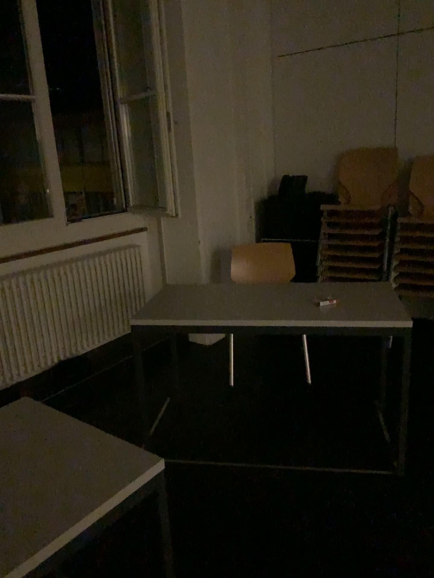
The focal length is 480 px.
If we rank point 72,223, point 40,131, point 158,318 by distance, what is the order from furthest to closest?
point 72,223 → point 40,131 → point 158,318

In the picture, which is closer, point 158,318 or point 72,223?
point 158,318

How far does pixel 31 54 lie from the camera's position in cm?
284

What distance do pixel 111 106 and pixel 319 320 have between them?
232cm

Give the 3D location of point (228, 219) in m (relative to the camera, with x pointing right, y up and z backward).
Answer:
(0.10, 0.50, -3.79)

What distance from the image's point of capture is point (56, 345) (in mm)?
3021

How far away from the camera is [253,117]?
3.95 m

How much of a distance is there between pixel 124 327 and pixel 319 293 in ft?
5.64

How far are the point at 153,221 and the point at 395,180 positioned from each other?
1.85 m

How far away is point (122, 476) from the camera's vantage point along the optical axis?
3.56 feet

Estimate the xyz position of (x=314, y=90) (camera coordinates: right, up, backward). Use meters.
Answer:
(0.78, 1.53, -3.80)

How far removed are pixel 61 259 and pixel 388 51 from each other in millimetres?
2705

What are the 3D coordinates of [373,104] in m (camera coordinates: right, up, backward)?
(1.17, 1.33, -3.57)

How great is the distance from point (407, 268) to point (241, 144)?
164cm

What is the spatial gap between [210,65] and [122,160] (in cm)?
93

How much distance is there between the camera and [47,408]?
1408mm

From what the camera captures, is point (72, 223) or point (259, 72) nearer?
point (72, 223)

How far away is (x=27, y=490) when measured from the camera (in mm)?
1063

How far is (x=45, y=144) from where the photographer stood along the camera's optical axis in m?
2.99

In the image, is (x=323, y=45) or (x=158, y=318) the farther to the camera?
(x=323, y=45)

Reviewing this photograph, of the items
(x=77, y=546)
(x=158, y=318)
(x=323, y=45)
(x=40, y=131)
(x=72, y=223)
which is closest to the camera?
(x=77, y=546)

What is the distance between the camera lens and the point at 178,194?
3328mm

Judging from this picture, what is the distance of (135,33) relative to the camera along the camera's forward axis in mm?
3156
